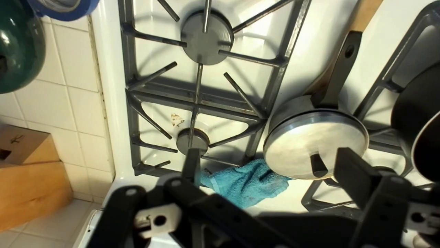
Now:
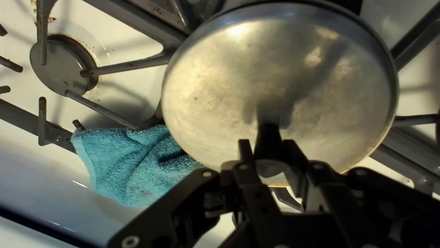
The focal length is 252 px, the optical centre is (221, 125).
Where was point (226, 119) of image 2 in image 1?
[295, 157]
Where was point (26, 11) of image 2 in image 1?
[168, 120]
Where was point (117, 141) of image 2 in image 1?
[232, 174]
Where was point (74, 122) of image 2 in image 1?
[205, 170]
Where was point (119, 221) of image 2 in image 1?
hidden
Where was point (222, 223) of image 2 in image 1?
[295, 207]
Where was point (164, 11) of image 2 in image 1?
[247, 110]
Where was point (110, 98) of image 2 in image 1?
[215, 151]
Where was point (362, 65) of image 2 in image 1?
[344, 128]
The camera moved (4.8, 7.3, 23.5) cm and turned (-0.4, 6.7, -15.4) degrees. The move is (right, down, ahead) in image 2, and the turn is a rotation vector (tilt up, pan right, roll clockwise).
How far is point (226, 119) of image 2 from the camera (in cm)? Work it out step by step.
In image 1: (295, 157)
Lens distortion: small
Without the rotation = (295, 157) rotated by (0.4, -6.7, 15.4) degrees = (254, 169)
Parallax in y = 169 - 119 = 50 px
Pixels from centre = 169 - 125 = 44 px
Depth = (focal length · move down - pixels from centre · move ahead) / parallax = (252 · 7.3 - 44 · 23.5) / 50 = (1839.6 - 1034) / 50 = 805.6 / 50 = 16.1 cm
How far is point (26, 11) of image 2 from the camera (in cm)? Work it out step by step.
In image 1: (168, 120)
Lens distortion: small
Without the rotation = (168, 120) rotated by (0.4, -6.7, 15.4) degrees = (140, 100)
Parallax in x = 140 - 26 = 114 px
Pixels from centre = 140 - 221 = -81 px
Depth = (focal length · move right - pixels from centre · move ahead) / parallax = (252 · 4.8 - (-81) · 23.5) / 114 = (1209.6 - (-1903.5)) / 114 = 3113.1 / 114 = 27.3 cm
